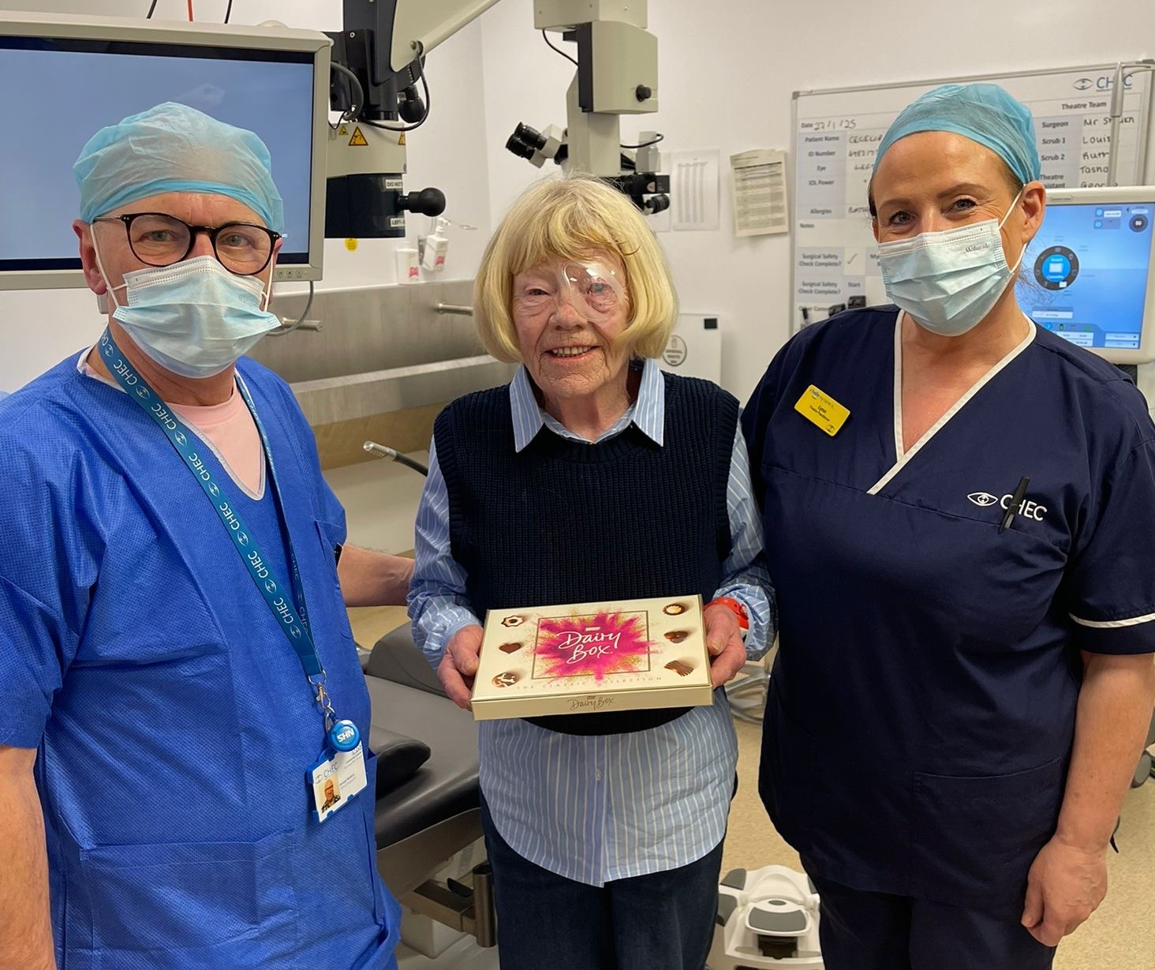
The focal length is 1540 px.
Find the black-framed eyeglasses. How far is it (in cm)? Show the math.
Pixel: (183, 238)
Edge pixels: (92, 220), (270, 250)
Size in pixels = √((270 − 92)² + (250 − 220)²) = 181 px
True size ≈ 14.3 cm
Depth = focal length × true size ÷ size in pixels = 1540 × 14.3 ÷ 181 = 121.7 cm
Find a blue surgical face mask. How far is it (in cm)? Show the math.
Pixel: (194, 316)
Edge pixels: (114, 300), (280, 325)
Size in pixels = √((280 − 114)² + (325 − 300)²) = 168 px
True size ≈ 13.2 cm
Depth = focal length × true size ÷ size in pixels = 1540 × 13.2 ÷ 168 = 121.0 cm
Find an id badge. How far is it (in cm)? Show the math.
Pixel: (336, 780)
Edge pixels: (313, 814), (361, 747)
Size in pixels = √((361 − 313)² + (814 − 747)²) = 82 px
True size ≈ 6.9 cm
Depth = focal length × true size ÷ size in pixels = 1540 × 6.9 ÷ 82 = 129.6 cm
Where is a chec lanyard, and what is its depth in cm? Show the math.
Pixel: (231, 520)
Edge pixels: (106, 330), (335, 718)
Size in pixels = √((335 − 106)² + (718 − 330)²) = 451 px
True size ≈ 36.4 cm
Depth = focal length × true size ÷ size in pixels = 1540 × 36.4 ÷ 451 = 124.3 cm
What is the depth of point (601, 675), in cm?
126.6
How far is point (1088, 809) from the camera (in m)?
1.363
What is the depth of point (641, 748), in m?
1.388
